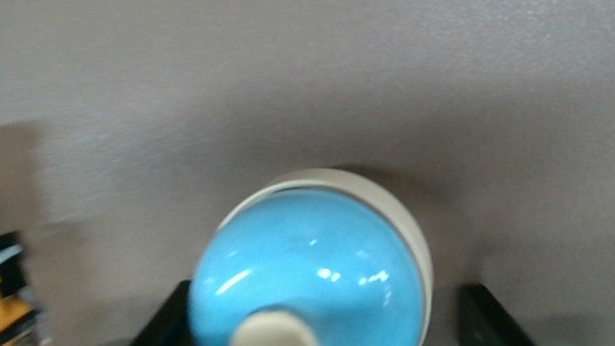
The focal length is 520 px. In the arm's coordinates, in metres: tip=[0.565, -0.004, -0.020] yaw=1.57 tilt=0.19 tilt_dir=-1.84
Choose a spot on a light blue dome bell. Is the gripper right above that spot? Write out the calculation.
Light blue dome bell: at (312, 285)
Where the gripper would land: (336, 294)
Gap right in the image ≈ 0.007 m (as if seen from straight overhead; perspective puts the point's pixel left of the landing spot)
Gap up in the image ≈ 0.023 m
Image right, in the arm's axes = (cos(yaw), sin(yaw)) = (cos(1.57), sin(1.57)) = (0.001, 1.000)
Image up, in the arm's axes = (-sin(yaw), cos(yaw)) = (-1.000, 0.001)
Move = gap right · image right + gap up · image up = 0.007 · (0.001, 1.000) + 0.023 · (-1.000, 0.001) = (-0.023, 0.007) m
Goal = tip + move = (0.565, -0.004) + (-0.023, 0.007) = (0.542, 0.003) m
Length of the move = √((-0.023)² + 0.007²) = 0.024 m
Lined up (within 0.02 m)? 0.024 ≥ 0.02, so no
